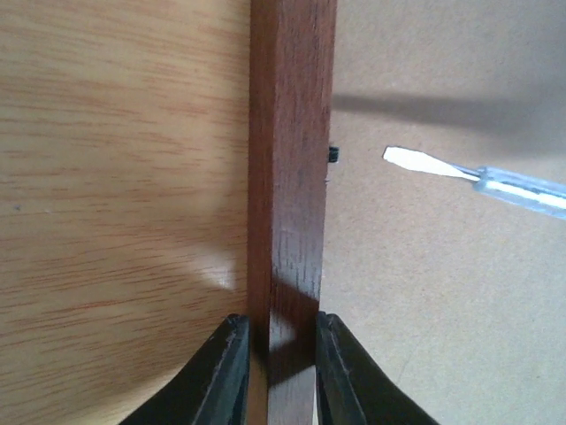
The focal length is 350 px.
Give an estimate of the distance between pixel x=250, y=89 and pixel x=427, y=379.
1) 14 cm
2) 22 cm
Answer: 1)
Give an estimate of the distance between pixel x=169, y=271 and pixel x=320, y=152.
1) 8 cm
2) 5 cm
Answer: 2)
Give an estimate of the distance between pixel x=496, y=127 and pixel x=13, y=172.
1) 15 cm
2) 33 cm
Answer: 1)
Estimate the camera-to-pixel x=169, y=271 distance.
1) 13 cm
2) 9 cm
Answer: 2)
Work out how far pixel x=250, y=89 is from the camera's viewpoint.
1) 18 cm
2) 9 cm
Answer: 2)
